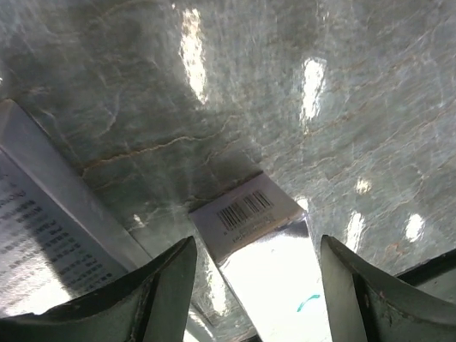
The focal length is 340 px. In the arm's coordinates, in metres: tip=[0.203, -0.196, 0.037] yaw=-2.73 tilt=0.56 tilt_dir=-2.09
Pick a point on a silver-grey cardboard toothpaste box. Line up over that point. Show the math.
Silver-grey cardboard toothpaste box: at (269, 297)
Going straight down, the gripper lands at: (257, 245)
Gap right in the image ≈ 0.002 m
Gap up in the image ≈ -0.025 m
Image right, in the arm's axes = (cos(yaw), sin(yaw)) = (cos(-2.73), sin(-2.73)) = (-0.916, -0.400)
Image up, in the arm's axes = (-sin(yaw), cos(yaw)) = (0.400, -0.916)
Move = gap right * image right + gap up * image up = 0.002 * (-0.916, -0.400) + (-0.025) * (0.400, -0.916) = (-0.012, 0.022) m
New position = tip + move = (0.203, -0.196) + (-0.012, 0.022) = (0.191, -0.174) m
Length of the move = sqrt((-0.012)^2 + 0.022^2) = 0.025 m
Lined up before moving (within 0.02 m)? 0.025 >= 0.02, so no
